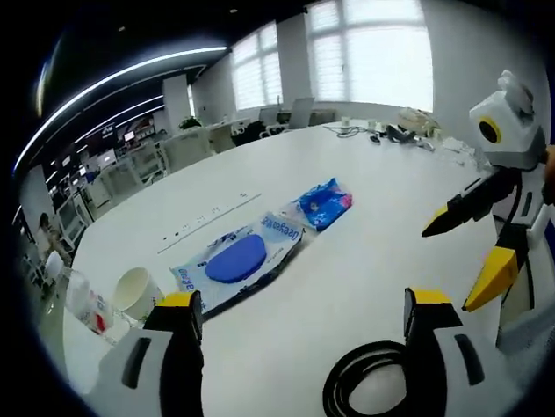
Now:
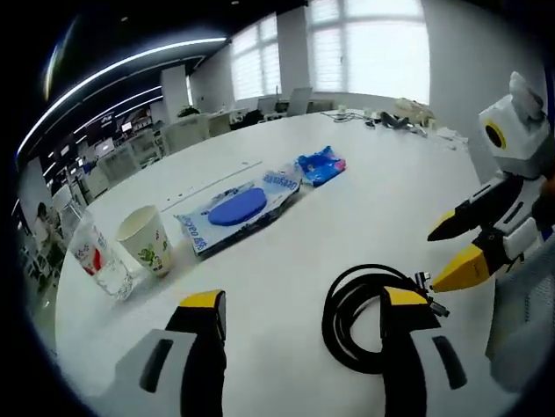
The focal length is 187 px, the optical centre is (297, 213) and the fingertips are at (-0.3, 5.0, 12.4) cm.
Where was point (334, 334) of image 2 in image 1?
[334, 403]
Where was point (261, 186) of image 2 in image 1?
[260, 232]
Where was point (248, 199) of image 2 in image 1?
[247, 250]
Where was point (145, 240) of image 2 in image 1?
[143, 309]
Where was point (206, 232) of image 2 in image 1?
[205, 290]
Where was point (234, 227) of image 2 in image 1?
[232, 286]
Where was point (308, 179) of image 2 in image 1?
[311, 223]
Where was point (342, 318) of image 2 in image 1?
[342, 388]
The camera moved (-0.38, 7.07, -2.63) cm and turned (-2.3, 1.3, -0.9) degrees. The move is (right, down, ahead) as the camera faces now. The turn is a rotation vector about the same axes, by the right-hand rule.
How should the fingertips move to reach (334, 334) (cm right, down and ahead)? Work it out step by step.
In image 1: (334, 403)
Lens distortion: too large to triangulate
Depth: about 14.0 cm
Right of the camera: about 3.3 cm
Down from the camera: about 10.9 cm
From the fingertips = (right, down, depth) - fingertips = (3.3, 10.9, 14.0) - (-0.3, 5.0, 12.4) = (3.6, 5.9, 1.6) cm
Between the fingers? no
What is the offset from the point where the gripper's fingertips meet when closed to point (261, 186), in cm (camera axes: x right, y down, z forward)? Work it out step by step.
In image 1: (260, 232)
Lens distortion: small
Without the rotation = (260, 232) rotated by (2.3, -1.3, 0.9) degrees = (255, 224)
Disparity in y = 224 - 186 = 38 px
Pixels from centre = 224 - 213 = 11 px
Depth = (focal length * move down - pixels from centre * move ahead) / disparity = (187 * 7.07 - 11 * (-2.63)) / 38 = (1322.09 - (-28.93)) / 38 = 1351.02 / 38 = 35.6 cm
Right of the camera: about -7.1 cm
Down from the camera: about -5.3 cm
From the fingertips = (right, down, depth) - fingertips = (-7.1, -5.3, 35.6) - (-0.3, 5.0, 12.4) = (-6.8, -10.3, 23.2) cm
Between the fingers? no
